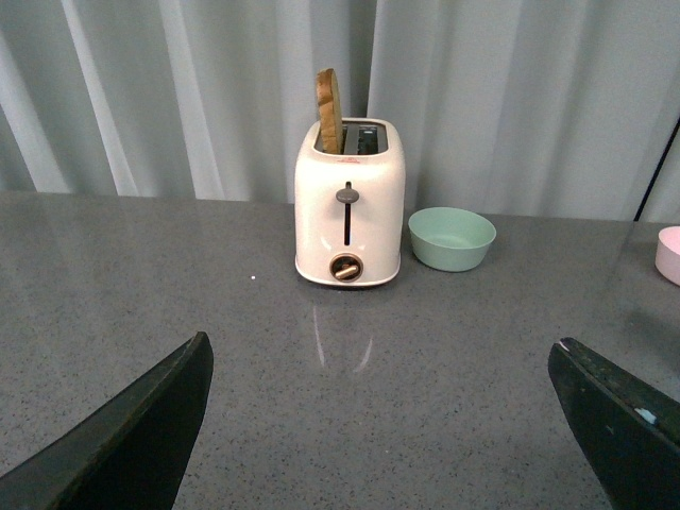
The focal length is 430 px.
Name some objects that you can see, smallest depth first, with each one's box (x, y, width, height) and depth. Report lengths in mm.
- cream toaster: [294, 118, 111, 169], 459 mm
- bread slice: [316, 68, 27, 86], 490 mm
- pink cup: [656, 226, 24, 60], 565 mm
- green bowl: [408, 207, 88, 65], 651 mm

